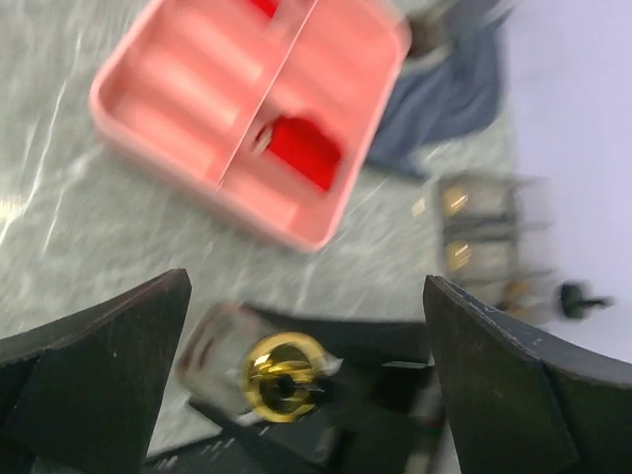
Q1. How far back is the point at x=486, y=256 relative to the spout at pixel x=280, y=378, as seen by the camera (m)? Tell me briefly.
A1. 0.517 metres farther.

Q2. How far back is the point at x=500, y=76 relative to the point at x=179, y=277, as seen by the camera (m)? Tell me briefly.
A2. 0.586 metres farther.

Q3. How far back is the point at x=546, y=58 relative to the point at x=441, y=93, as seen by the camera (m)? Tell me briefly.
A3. 0.115 metres farther.

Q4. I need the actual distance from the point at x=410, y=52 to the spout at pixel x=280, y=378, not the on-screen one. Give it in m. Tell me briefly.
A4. Somewhere around 0.551 metres.

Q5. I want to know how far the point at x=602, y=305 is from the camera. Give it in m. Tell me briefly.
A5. Roughly 0.614 metres from the viewpoint.

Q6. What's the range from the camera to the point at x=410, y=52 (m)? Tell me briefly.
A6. Close to 0.592 metres.

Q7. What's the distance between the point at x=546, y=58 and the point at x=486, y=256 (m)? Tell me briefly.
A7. Just about 0.389 metres.

